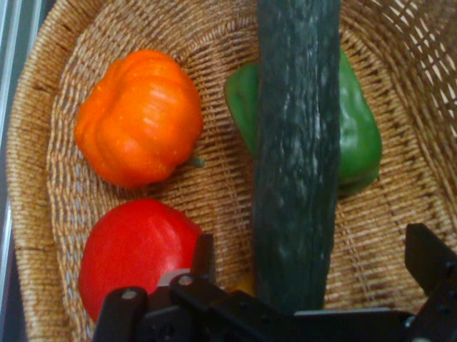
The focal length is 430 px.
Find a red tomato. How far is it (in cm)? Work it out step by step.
Pixel: (132, 249)
Edge pixels: (78, 278), (191, 220)
Size in the image = sqrt((191 - 78)^2 + (278 - 220)^2) = 127 px
Actual size ≈ 6.2 cm
Distance from the camera = focal length * actual size / size in the image = 430 * 6.2 / 127 = 21.0 cm
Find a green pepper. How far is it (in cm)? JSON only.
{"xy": [360, 135], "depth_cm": 20.1}
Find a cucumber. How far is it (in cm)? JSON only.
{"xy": [295, 163], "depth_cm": 16.9}
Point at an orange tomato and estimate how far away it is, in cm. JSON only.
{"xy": [136, 117], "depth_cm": 22.3}
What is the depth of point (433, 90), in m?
0.237
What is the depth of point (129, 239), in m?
0.216
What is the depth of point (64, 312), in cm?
23.1
